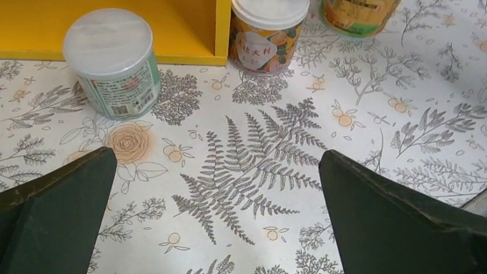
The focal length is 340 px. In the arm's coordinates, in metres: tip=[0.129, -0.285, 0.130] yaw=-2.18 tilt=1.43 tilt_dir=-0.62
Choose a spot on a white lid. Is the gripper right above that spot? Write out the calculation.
White lid: at (268, 19)
Going straight down, the gripper lands at: (206, 230)
Gap right in the picture ≈ 0.045 m
Gap up in the picture ≈ 0.149 m
Picture right, in the arm's axes = (cos(yaw), sin(yaw)) = (cos(-2.18), sin(-2.18)) = (-0.572, -0.820)
Picture up, in the arm's axes = (-sin(yaw), cos(yaw)) = (0.820, -0.572)
Move = gap right × picture right + gap up × picture up = 0.045 × (-0.572, -0.820) + 0.149 × (0.820, -0.572) = (0.096, -0.122) m
Target = tip + move = (0.129, -0.285) + (0.096, -0.122) = (0.225, -0.407) m
Length of the move = √(0.096² + (-0.122)²) = 0.155 m
Lined up (within 0.02 m)? 0.155 ≥ 0.02, so no
